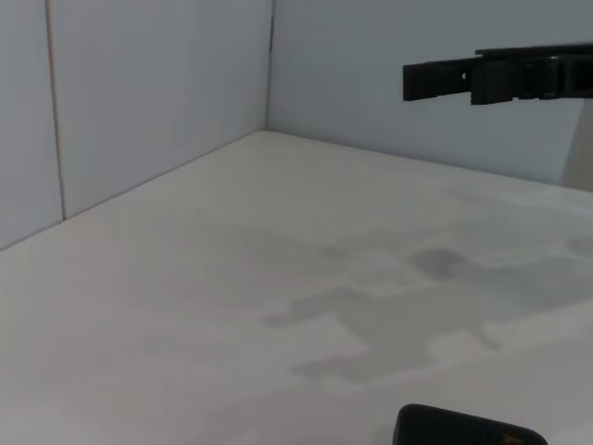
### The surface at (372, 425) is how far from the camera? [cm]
33.2 cm

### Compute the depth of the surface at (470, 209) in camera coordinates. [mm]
634 mm

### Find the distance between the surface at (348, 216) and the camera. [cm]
59.2 cm

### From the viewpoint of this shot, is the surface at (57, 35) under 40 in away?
yes

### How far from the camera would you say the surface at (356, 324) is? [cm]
42.1 cm

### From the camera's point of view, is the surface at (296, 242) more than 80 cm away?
no

